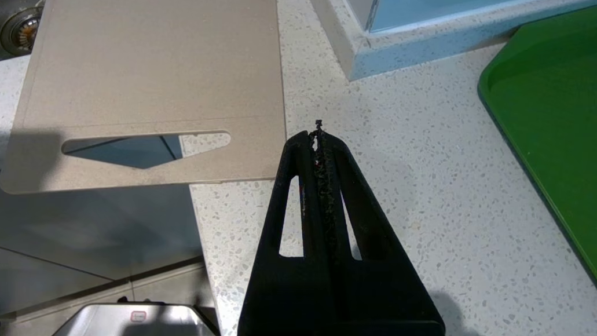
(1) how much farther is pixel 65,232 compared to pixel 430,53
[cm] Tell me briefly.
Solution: Relative to the camera, pixel 65,232 is deeper than pixel 430,53 by 21.4 cm.
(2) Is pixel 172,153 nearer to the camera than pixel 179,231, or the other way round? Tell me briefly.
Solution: Pixel 179,231 and pixel 172,153 differ in depth, and the closer of them is pixel 172,153.
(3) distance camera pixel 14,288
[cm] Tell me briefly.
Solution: From the lens, pixel 14,288 is about 82.9 cm away.
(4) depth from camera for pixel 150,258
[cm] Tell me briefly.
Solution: Pixel 150,258 appears at a camera distance of 93.2 cm.
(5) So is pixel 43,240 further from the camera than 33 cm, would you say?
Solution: Yes
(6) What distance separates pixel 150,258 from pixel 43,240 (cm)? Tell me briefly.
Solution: The direct distance between pixel 150,258 and pixel 43,240 works out to 34.7 cm.
